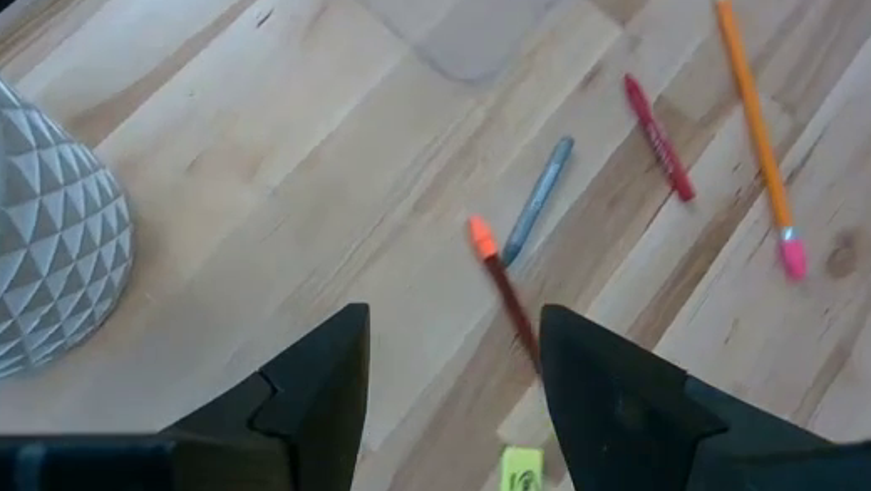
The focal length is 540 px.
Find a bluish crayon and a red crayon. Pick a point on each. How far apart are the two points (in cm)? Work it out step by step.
Bluish crayon: at (538, 196), depth ~ 31.6 cm
Red crayon: at (659, 136), depth ~ 33.3 cm
Difference across the image ~ 8.8 cm
Depth difference = 33.3 - 31.6 = 1.7 cm
Distance = sqrt(difference across the image**2 + depth difference**2) = sqrt(8.8**2 + 1.7**2) = 9.0 cm
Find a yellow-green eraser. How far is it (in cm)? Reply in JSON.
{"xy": [520, 486], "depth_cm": 28.6}
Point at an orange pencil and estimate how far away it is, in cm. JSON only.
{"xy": [756, 116], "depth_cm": 34.5}
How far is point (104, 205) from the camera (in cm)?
24.1
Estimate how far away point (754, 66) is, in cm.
35.6
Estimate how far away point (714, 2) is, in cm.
36.2
